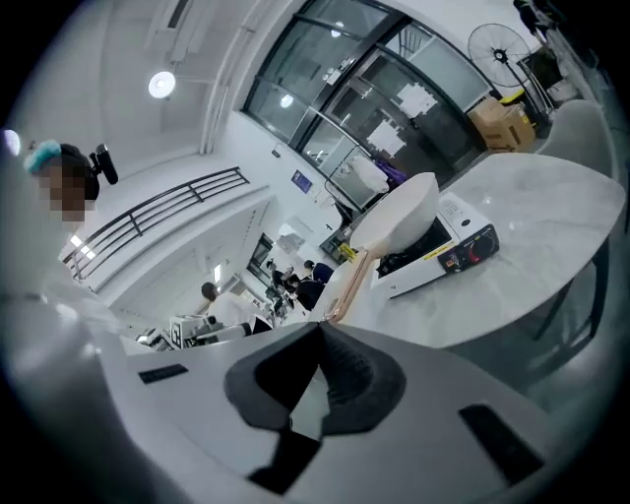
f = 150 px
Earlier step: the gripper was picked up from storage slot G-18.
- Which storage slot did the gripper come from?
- G-18
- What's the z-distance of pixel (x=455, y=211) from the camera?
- approximately 1.0 ft
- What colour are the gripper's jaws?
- Black
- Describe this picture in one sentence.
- A fisheye view past a dark gripper shows a pale pan on a portable stove on a round table, in a white room with people working in the background.
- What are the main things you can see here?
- Table, pan, portable stove, fan, cardboard boxes, people, railing
